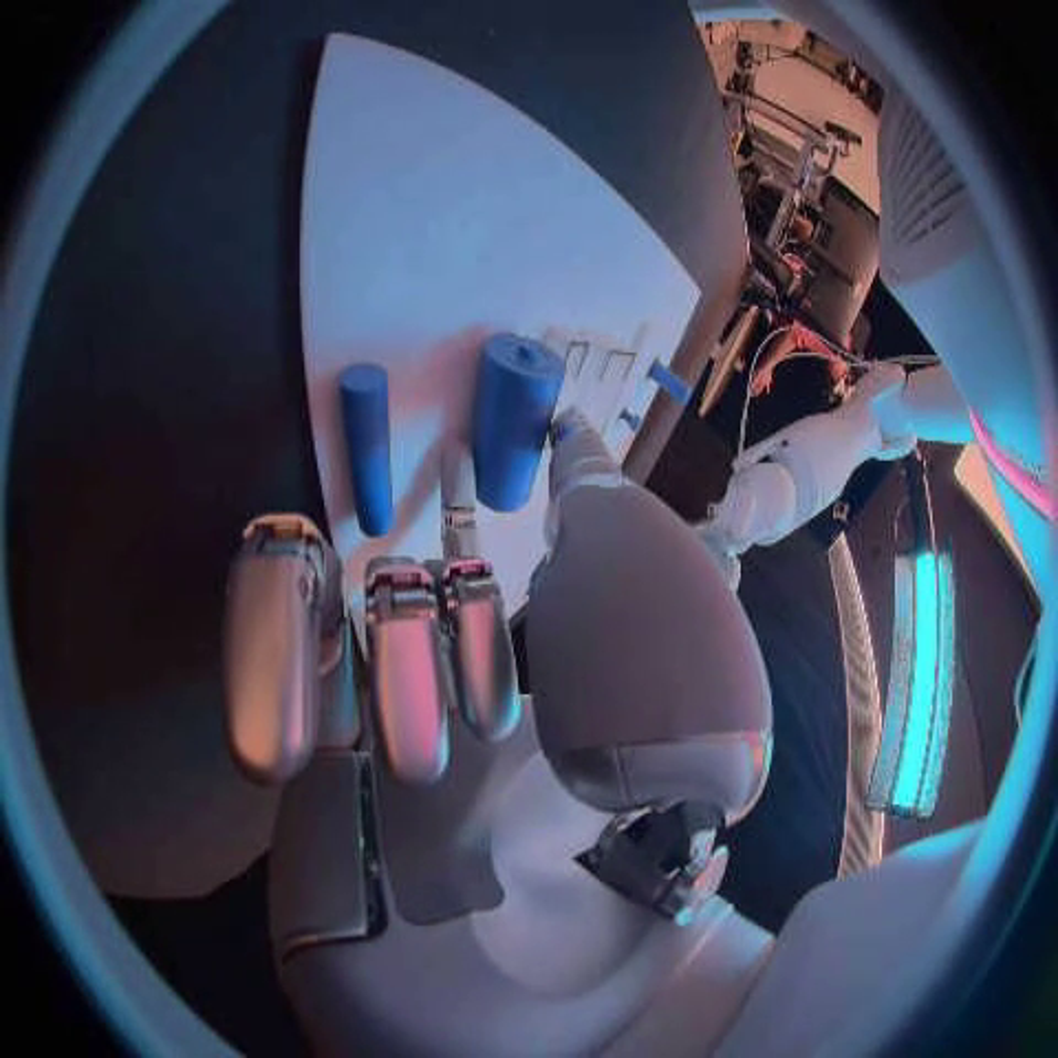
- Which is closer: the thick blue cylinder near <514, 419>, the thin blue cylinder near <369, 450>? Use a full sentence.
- Looking at the thick blue cylinder near <514, 419> and the thin blue cylinder near <369, 450>, what sits nearer the lens is the thin blue cylinder.
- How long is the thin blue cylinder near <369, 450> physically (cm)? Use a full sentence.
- Measured along its longest side, the thin blue cylinder near <369, 450> is about 4.8 centimeters.
